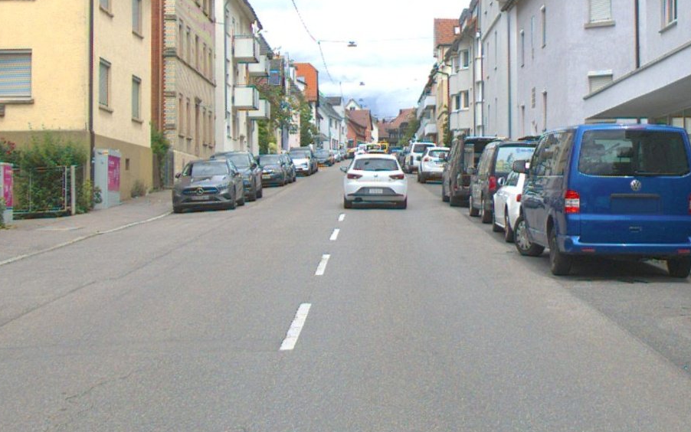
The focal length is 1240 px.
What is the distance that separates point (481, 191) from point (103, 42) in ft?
48.0

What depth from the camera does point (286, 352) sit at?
950 centimetres

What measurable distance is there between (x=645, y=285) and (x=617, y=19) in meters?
25.7

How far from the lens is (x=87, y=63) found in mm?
36401

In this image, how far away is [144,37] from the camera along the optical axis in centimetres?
4519

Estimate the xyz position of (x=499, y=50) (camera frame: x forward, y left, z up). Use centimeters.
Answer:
(6085, -763, 786)

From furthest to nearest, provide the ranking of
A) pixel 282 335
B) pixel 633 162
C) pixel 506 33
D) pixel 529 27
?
pixel 506 33 → pixel 529 27 → pixel 633 162 → pixel 282 335

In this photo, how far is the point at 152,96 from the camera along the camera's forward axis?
46.6 metres

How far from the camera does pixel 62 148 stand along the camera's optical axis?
3540 cm

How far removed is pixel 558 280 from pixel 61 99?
23.9 m

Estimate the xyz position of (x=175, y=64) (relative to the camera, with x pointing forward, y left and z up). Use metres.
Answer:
(52.46, 7.15, 6.11)

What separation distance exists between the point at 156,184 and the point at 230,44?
26.7 meters

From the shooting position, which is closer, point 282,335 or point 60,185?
point 282,335

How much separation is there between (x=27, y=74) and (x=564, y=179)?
2421 centimetres

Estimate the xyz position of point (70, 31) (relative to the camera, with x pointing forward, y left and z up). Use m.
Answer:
(36.36, 8.00, 5.13)

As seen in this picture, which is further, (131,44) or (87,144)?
(131,44)

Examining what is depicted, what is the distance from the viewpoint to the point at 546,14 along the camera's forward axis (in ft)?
148

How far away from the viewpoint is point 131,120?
4280 cm

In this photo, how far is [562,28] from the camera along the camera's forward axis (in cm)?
4151

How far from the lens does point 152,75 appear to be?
4655 cm

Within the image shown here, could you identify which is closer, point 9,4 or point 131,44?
point 9,4

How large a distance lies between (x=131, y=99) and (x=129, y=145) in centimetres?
170

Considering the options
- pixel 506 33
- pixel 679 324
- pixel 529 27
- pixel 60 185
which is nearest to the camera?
pixel 679 324
